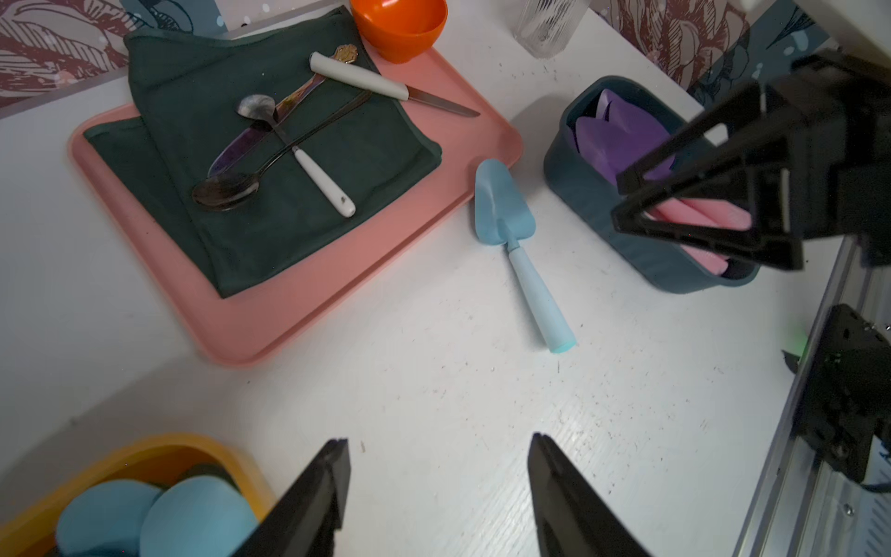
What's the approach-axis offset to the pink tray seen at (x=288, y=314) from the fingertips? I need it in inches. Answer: 6.3
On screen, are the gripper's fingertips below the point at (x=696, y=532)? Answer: no
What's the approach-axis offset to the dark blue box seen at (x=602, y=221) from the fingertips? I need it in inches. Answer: 10.7
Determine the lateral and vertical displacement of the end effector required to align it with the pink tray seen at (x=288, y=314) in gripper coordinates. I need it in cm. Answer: 12.9 to the left, 6.3 down
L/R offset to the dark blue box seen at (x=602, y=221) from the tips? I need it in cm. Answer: 18.1 to the right
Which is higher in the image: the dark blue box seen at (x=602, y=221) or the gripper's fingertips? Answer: the dark blue box seen at (x=602, y=221)
